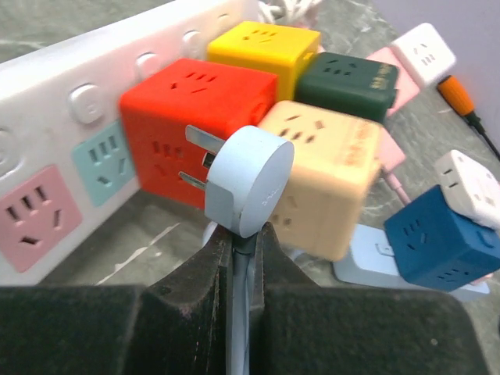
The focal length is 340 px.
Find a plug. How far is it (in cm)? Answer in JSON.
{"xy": [475, 195], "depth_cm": 23.9}
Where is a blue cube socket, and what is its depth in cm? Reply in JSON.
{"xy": [449, 250], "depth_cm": 23.5}
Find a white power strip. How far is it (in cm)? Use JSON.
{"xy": [12, 117], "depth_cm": 11.7}
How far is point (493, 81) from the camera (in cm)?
49.3
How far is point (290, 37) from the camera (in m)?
0.204
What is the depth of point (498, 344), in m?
0.355
